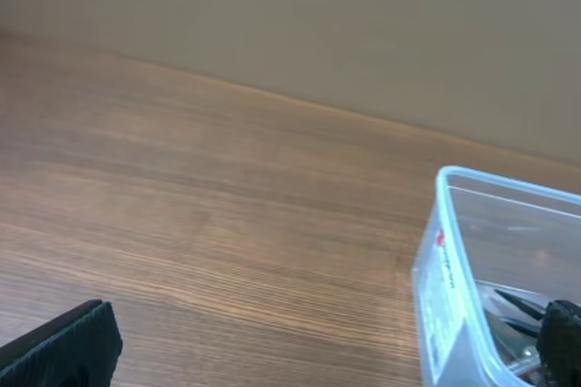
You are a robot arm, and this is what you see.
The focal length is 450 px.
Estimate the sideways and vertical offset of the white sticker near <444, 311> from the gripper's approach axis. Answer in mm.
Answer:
Move the gripper 64 millimeters to the right and 117 millimeters down.
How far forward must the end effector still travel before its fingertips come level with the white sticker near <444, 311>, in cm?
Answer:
Approximately 12.2 centimeters.
